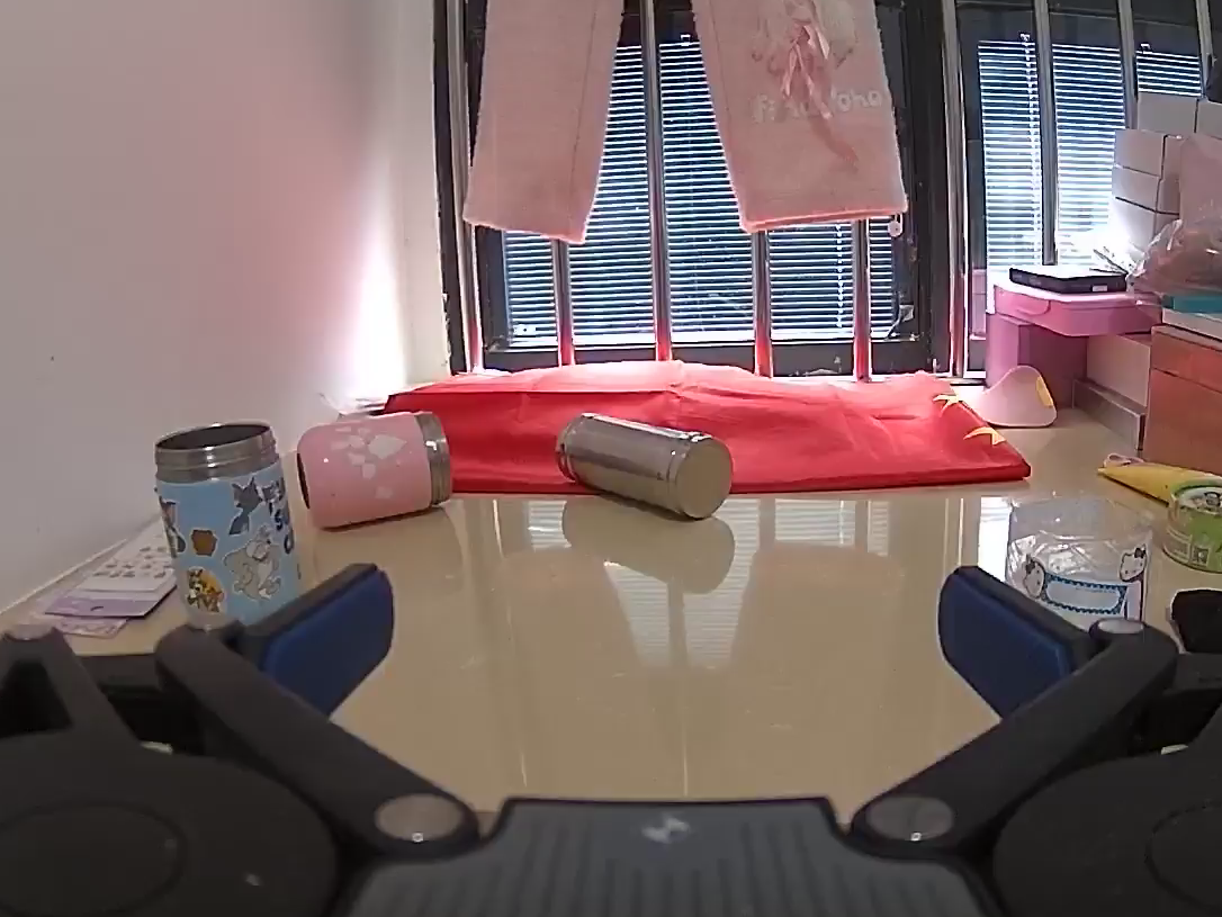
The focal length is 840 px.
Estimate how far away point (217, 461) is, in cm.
42.4
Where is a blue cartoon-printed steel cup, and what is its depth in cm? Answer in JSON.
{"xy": [218, 478], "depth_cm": 42.4}
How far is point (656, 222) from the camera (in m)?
1.07
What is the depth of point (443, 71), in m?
1.10
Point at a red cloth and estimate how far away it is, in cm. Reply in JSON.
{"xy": [900, 428], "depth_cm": 82.8}
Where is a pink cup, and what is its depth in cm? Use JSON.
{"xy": [362, 468], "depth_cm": 61.7}
